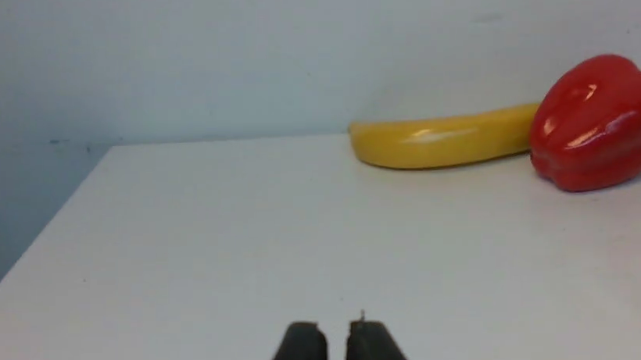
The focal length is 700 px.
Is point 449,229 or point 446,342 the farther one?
point 449,229

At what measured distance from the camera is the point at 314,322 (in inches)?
15.48

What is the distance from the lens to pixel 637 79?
0.46 meters

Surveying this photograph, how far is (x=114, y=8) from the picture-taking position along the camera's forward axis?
56.2 cm

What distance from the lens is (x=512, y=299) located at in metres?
0.39

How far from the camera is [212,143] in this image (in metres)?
0.61

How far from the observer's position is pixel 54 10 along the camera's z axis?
1.863 feet

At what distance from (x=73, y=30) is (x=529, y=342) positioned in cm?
42.6

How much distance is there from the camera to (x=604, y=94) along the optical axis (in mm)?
460

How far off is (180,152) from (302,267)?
8.17 inches

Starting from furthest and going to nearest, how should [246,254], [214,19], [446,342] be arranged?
[214,19]
[246,254]
[446,342]

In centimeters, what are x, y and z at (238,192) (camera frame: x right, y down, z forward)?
(-6.2, 0.9, 53.0)

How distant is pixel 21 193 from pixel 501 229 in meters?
0.45

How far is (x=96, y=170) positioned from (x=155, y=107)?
0.07 m

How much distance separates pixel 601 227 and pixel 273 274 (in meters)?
0.21

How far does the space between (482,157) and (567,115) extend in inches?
2.88

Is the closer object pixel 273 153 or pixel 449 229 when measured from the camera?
pixel 449 229

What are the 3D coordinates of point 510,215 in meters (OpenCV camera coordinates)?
(0.125, 0.024, 0.464)

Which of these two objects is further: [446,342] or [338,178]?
[338,178]

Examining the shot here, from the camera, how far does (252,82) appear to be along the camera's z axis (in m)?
0.59

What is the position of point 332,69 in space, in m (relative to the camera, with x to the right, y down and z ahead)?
(0.010, -0.089, 0.573)

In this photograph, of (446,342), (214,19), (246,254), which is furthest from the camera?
(214,19)

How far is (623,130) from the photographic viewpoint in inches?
17.75
